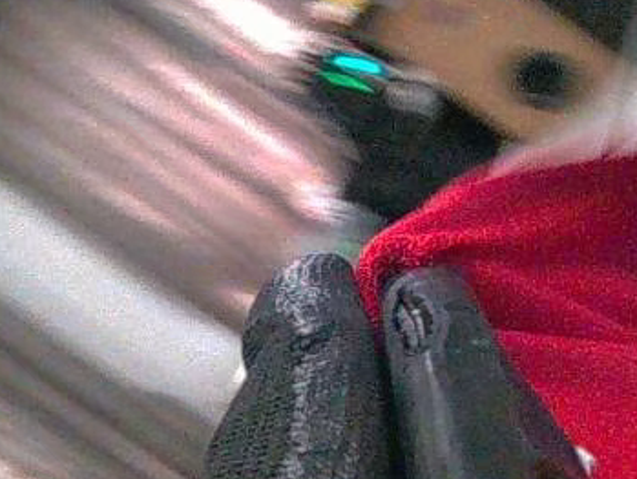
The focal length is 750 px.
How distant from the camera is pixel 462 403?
6.2 centimetres

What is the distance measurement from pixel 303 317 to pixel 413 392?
0.013 metres

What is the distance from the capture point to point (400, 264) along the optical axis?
0.096m

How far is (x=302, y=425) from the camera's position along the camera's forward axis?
0.197 feet

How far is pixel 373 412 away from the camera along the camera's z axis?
2.67 inches

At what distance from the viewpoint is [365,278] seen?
0.090m

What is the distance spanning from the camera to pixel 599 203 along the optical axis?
0.115 m

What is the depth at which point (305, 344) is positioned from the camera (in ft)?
0.227

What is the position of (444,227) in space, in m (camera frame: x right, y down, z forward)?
(0.016, -0.001, 0.097)

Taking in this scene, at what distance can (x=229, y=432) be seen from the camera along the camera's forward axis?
0.063 m

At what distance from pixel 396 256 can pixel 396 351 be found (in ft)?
0.080

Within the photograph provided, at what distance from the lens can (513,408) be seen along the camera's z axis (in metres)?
0.061

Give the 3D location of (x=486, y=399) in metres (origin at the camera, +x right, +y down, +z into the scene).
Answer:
(0.014, 0.014, 0.062)

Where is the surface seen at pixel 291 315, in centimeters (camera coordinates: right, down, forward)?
(-0.3, 0.8, 7.3)
